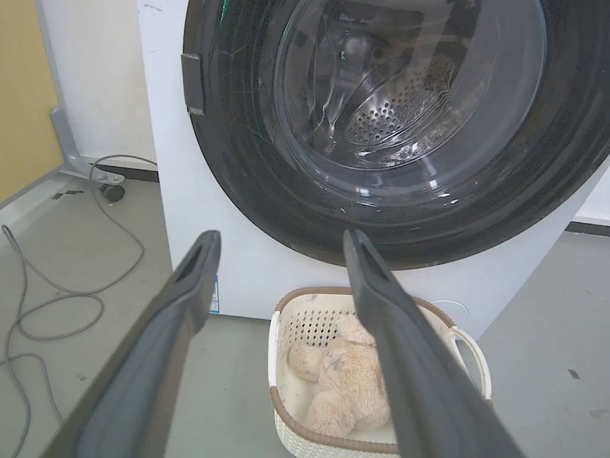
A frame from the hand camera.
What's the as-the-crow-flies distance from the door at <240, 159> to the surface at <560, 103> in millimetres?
Approx. 381 mm
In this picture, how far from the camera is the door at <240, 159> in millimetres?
Approx. 388 mm
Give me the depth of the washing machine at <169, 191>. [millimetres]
Approx. 452 mm
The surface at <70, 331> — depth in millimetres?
Approx. 586 mm
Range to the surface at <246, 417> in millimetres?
Approx. 513 mm
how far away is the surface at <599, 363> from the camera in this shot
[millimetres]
Approx. 687 mm
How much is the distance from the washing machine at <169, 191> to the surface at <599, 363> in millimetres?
Approx. 951 mm
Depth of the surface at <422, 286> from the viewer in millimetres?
Approx. 557 mm
